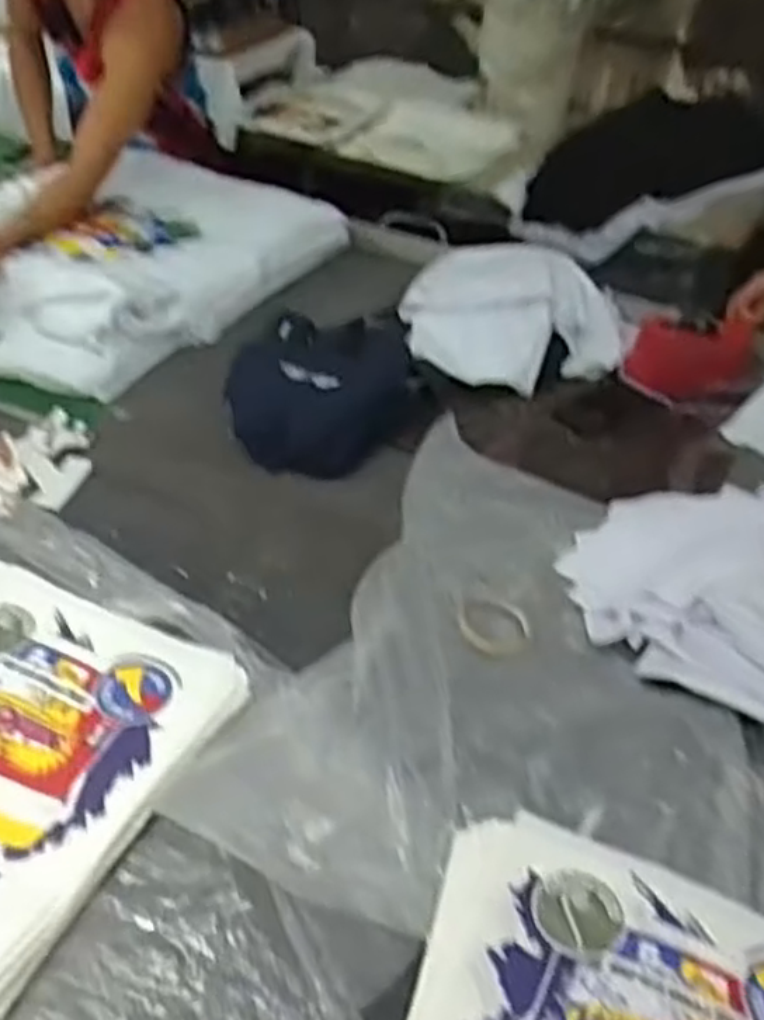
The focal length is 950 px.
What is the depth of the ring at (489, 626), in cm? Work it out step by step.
Endpoints: (457, 625), (530, 626)
Physical size: about 8.1 cm
Apparent size = sqrt((530 - 457)^2 + (626 - 625)^2) = 73 px
Depth = focal length * physical size / apparent size = 950 * 8.1 / 73 = 105.4 cm
